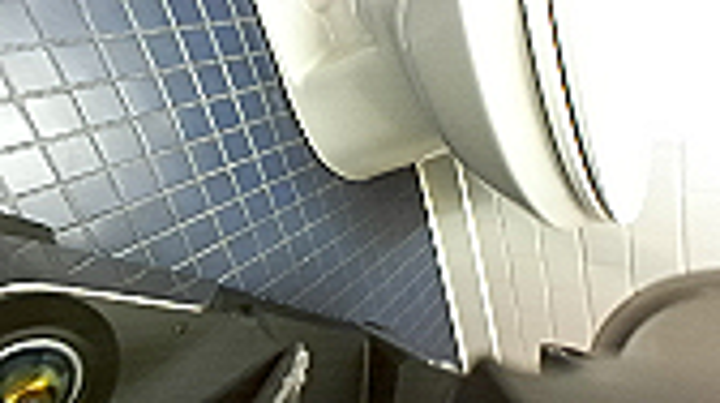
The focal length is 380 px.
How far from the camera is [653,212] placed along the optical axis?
669 mm

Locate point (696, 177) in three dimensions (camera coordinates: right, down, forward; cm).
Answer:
(55.5, -5.6, 62.0)

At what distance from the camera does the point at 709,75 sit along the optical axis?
0.569 meters

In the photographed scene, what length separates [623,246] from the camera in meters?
0.718

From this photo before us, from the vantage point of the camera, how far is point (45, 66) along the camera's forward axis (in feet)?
1.379

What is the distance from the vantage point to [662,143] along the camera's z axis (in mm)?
631

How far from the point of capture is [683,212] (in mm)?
644

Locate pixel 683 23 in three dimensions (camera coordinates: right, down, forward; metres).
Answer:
(0.491, -0.282, 0.569)

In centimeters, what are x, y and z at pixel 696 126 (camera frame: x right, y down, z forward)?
(53.6, -13.5, 59.9)

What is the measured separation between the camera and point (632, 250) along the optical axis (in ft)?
2.330

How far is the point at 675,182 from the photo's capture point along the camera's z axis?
639 millimetres

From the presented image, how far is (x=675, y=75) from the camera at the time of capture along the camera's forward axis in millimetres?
593
